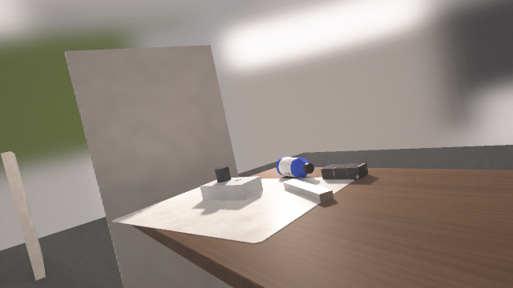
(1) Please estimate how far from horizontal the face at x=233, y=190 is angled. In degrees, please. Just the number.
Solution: 90
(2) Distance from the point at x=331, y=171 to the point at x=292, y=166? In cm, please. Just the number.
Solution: 12.9
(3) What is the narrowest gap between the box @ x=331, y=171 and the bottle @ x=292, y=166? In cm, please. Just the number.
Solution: 4.1
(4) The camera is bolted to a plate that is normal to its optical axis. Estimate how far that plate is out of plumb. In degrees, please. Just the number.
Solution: 5
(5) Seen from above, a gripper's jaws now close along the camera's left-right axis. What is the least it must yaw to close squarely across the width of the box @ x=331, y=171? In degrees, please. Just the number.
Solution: 45
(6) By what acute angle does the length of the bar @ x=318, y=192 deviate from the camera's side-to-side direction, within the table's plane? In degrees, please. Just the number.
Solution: 72
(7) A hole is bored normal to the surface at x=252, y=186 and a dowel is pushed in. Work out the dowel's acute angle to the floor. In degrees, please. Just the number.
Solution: 0
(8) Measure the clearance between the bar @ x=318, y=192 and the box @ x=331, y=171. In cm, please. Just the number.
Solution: 7.2
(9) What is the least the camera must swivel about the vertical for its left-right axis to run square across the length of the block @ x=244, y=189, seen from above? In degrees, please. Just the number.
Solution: 51
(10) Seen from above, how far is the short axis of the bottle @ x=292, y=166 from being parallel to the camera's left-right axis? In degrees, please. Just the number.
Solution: 27
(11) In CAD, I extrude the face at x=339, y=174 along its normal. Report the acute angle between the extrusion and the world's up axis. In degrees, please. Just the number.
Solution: 89
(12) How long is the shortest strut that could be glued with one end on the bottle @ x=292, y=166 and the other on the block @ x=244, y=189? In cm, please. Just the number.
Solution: 10.9
